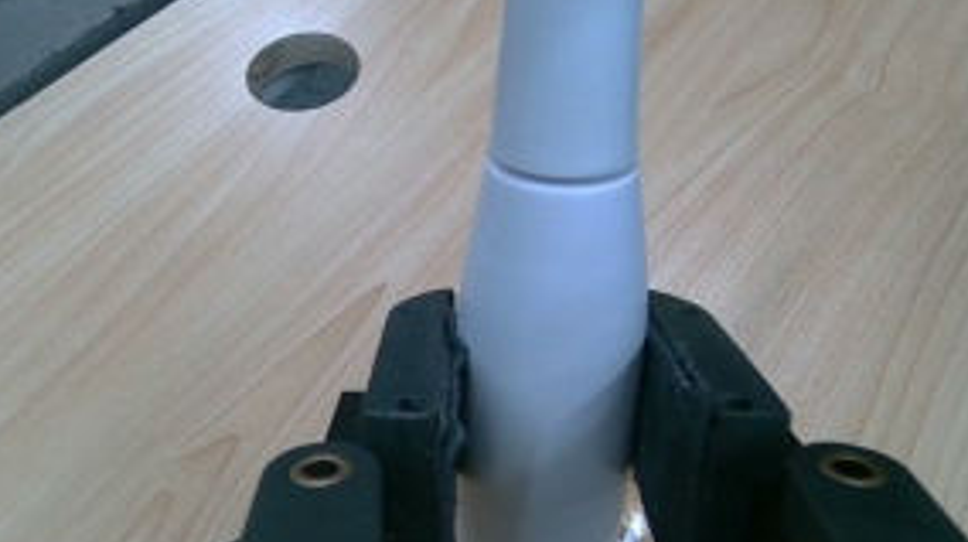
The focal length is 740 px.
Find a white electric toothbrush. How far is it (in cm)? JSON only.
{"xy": [553, 281], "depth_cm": 8.6}
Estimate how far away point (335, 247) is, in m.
0.272
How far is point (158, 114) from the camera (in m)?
0.311
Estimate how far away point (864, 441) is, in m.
0.227
